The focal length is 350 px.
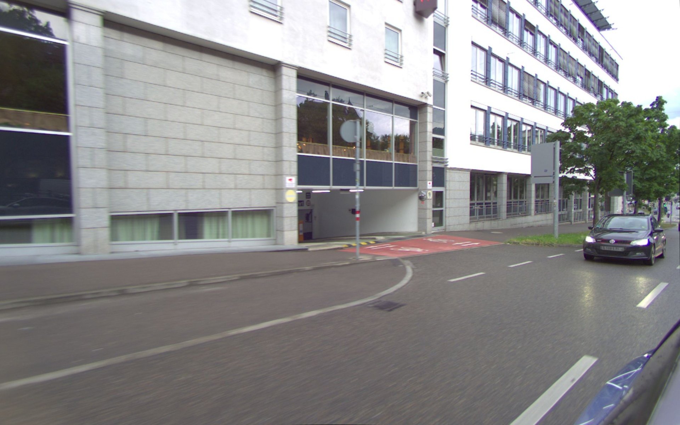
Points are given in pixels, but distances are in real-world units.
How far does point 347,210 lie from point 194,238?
1278 centimetres

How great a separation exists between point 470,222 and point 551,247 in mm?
6349

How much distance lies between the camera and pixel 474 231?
18867mm

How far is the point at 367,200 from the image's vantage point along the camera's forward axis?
2095 centimetres

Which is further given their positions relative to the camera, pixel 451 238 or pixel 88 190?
pixel 451 238

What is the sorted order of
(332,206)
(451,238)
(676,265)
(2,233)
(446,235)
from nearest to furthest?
(2,233), (676,265), (451,238), (446,235), (332,206)

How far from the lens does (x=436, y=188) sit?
1817 cm

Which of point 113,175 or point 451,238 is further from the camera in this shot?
point 451,238

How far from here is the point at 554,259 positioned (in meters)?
10.7

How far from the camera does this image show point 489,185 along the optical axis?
92.3 feet

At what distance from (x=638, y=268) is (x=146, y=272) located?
38.2 ft

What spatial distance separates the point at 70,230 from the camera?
889 cm

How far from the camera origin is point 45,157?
831 centimetres

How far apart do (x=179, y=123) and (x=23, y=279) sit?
5704 millimetres

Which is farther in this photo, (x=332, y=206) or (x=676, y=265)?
(x=332, y=206)

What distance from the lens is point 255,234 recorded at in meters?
12.5

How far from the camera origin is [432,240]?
48.6 feet

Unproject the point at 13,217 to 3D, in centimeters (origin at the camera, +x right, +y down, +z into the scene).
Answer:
(-729, 20, 797)

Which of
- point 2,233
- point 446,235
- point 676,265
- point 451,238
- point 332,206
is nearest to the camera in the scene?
point 2,233

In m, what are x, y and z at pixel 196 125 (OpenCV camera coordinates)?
(-4.18, -2.39, 10.55)

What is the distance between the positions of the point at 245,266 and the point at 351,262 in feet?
8.93

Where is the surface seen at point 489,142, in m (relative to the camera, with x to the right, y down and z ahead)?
(9.53, -3.91, 21.75)

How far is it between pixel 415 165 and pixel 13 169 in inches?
590
